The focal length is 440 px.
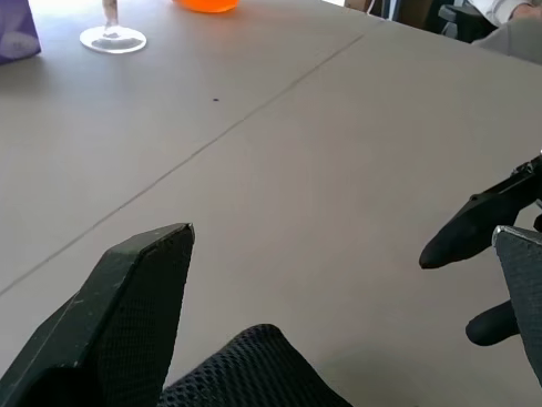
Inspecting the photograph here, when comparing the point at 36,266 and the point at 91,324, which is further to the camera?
the point at 36,266

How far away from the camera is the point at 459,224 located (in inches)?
7.55

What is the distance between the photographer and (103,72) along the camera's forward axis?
17.53 inches

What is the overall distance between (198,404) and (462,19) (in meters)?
1.090

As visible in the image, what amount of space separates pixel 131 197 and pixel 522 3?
100.6cm

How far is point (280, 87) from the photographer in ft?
1.510

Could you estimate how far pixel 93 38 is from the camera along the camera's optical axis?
49.6 centimetres

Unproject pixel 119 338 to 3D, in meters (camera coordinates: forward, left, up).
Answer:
(0.065, 0.022, -0.020)

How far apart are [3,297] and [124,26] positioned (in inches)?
16.12

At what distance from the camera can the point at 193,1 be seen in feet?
1.974

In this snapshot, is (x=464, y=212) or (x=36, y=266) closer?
(x=464, y=212)

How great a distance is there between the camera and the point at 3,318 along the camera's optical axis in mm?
223

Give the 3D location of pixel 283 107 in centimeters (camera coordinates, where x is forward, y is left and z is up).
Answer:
(42.6, -1.2, 9.3)

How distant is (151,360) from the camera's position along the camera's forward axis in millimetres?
76

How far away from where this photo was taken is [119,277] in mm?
71

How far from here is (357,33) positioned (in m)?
0.621

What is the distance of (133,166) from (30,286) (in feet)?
0.384

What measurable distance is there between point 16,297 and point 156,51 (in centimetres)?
34.5

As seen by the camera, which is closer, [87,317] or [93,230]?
[87,317]

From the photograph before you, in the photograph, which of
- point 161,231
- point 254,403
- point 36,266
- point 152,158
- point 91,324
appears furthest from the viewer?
point 152,158

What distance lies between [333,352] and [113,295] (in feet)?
0.569

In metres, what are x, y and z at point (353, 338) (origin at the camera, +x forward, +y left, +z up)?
(0.227, -0.043, -0.071)

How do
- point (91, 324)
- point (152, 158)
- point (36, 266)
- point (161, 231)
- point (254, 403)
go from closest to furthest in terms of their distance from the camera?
point (91, 324) < point (161, 231) < point (254, 403) < point (36, 266) < point (152, 158)
